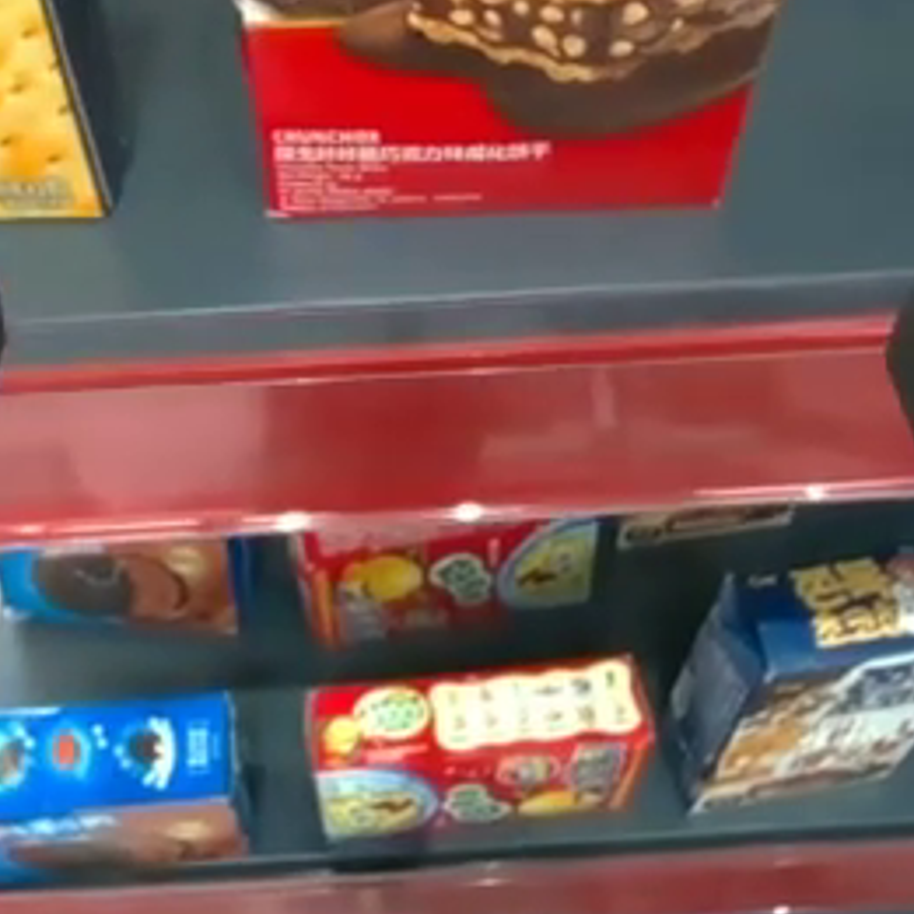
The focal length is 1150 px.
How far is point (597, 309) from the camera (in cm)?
22.7
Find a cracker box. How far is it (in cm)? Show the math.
Pixel: (467, 751)
Edge pixels: (315, 766), (650, 730)
Size in the image = sqrt((650 - 315)**2 + (766 - 730)**2) = 337 px
Physical size ~ 14.6 cm
Distance from the camera = focal length * physical size / size in the image = 1150 * 14.6 / 337 = 49.8 cm
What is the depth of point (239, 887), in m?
0.536
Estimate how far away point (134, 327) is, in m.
0.230
